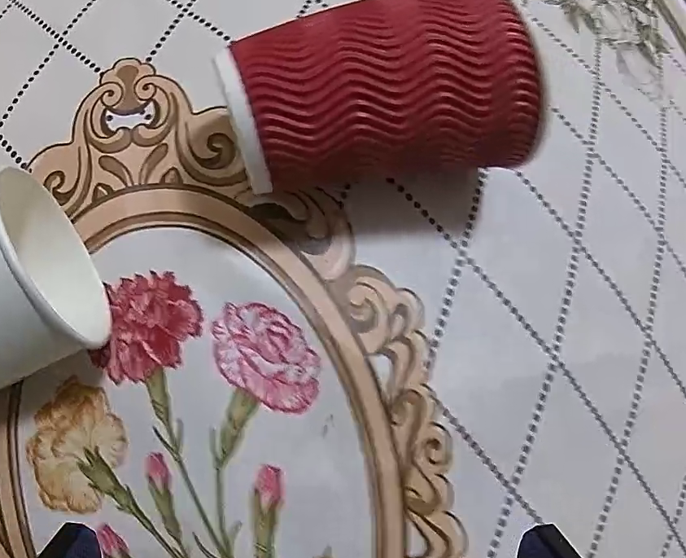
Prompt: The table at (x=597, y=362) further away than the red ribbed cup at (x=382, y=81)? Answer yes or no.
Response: Yes

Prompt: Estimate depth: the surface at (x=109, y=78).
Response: ~21.6 cm

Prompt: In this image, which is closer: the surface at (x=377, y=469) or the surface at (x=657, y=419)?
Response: The surface at (x=377, y=469)

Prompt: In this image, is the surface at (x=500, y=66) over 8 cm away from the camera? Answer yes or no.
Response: Yes

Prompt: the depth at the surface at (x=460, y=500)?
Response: ~19.1 cm

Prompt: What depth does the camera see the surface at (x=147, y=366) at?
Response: ~18.4 cm

